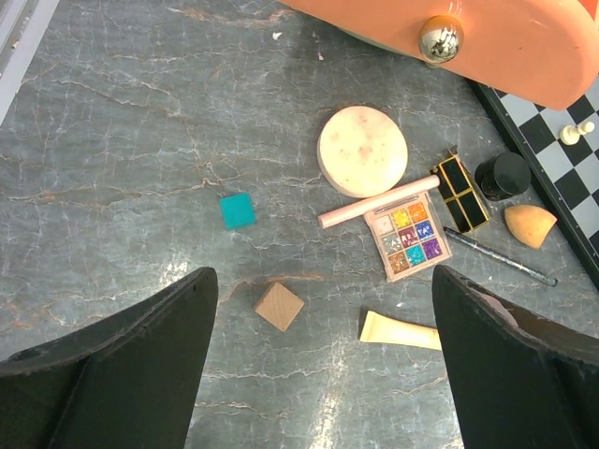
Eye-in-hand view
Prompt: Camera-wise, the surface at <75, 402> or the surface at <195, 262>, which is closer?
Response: the surface at <75, 402>

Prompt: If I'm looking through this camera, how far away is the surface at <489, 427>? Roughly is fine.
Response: around 93 millimeters

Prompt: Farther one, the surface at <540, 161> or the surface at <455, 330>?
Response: the surface at <540, 161>

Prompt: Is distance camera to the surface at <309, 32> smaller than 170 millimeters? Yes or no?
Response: no

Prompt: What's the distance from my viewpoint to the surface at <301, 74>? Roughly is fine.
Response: around 398 millimeters

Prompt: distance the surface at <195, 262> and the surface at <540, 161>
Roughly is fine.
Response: around 365 millimeters

